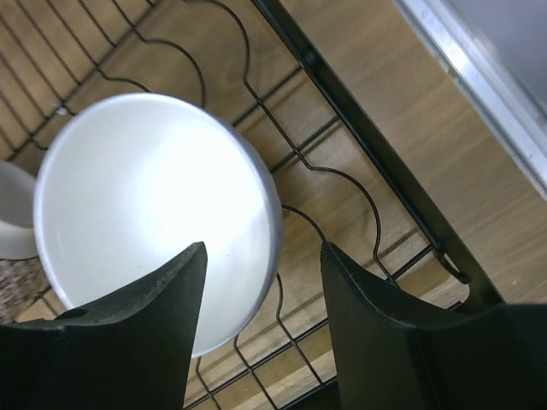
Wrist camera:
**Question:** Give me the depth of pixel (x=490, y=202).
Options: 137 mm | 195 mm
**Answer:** 195 mm

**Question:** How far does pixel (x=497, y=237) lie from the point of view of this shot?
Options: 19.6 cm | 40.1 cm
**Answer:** 19.6 cm

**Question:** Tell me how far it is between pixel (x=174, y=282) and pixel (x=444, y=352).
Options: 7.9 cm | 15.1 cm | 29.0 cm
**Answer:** 7.9 cm

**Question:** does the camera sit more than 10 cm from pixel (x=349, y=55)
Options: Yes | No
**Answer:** Yes

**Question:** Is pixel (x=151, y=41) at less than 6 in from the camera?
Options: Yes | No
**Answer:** No

